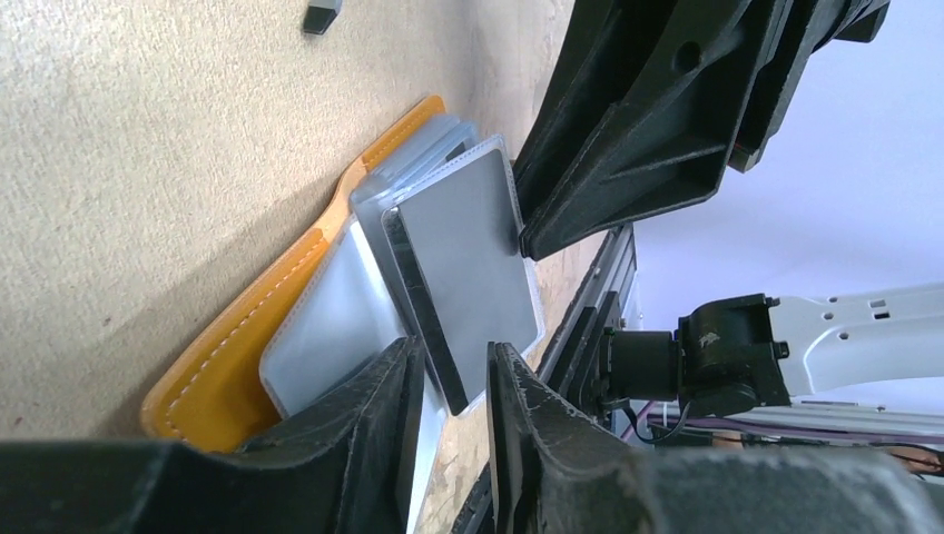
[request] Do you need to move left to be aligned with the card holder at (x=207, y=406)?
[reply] Yes.
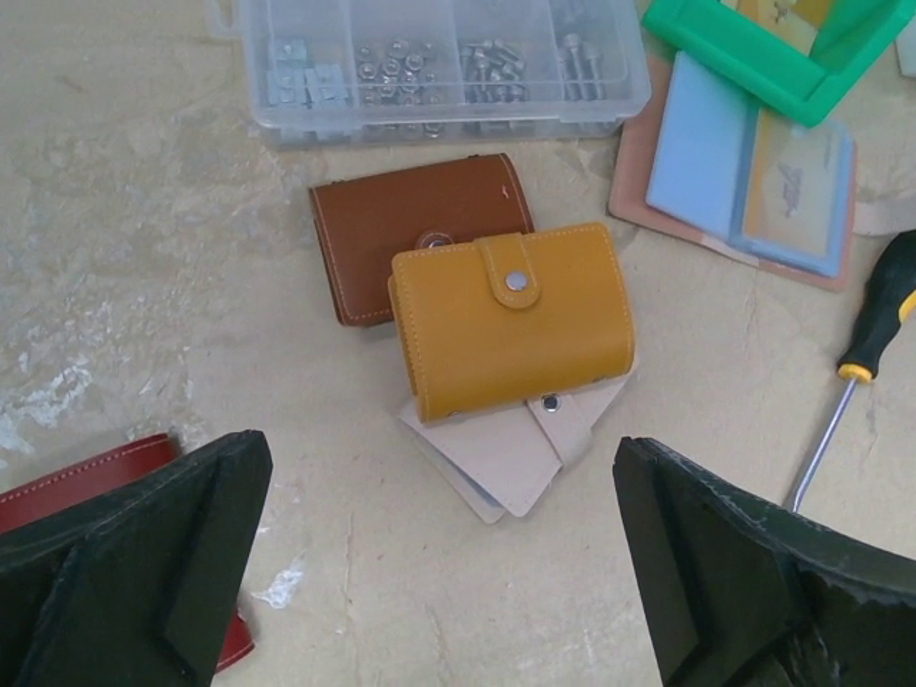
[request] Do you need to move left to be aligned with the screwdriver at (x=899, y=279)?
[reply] No.
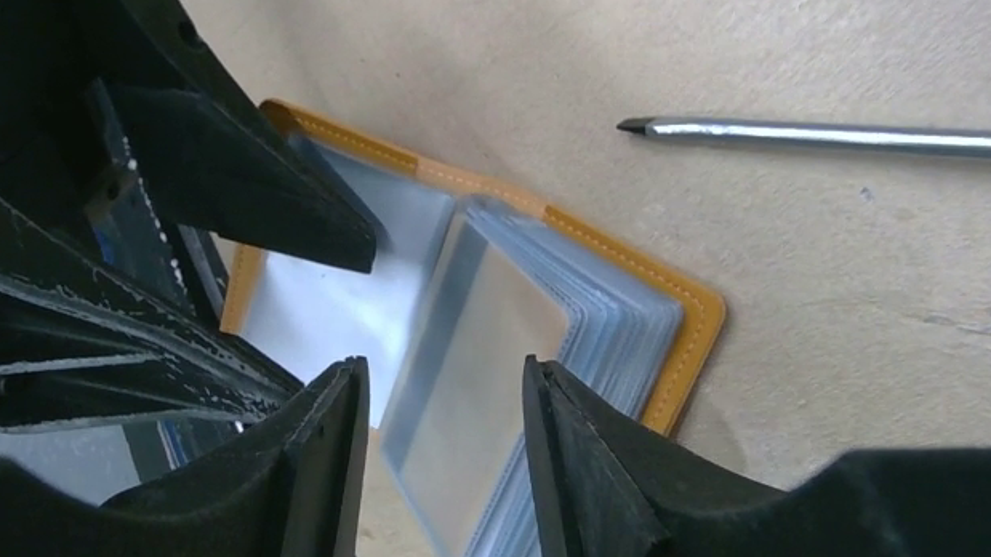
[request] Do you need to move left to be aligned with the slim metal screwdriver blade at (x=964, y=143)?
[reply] No.
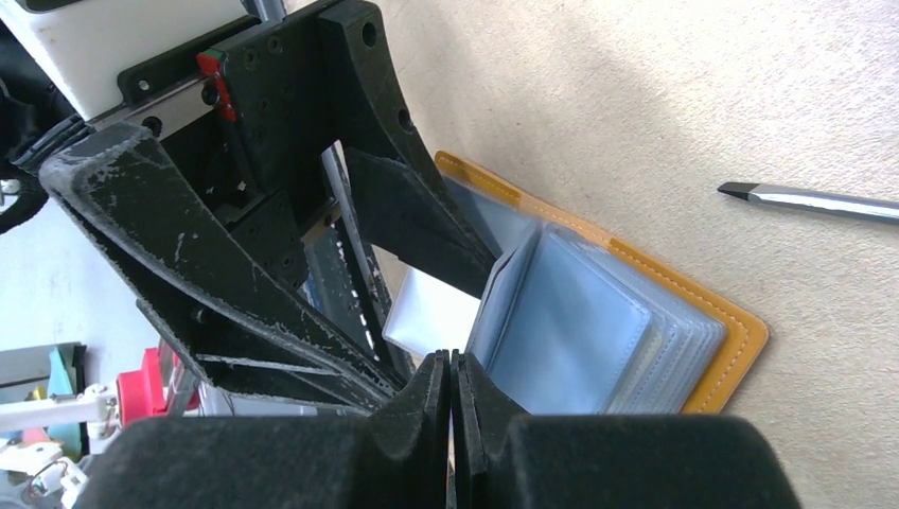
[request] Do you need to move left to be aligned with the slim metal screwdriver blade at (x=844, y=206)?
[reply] No.
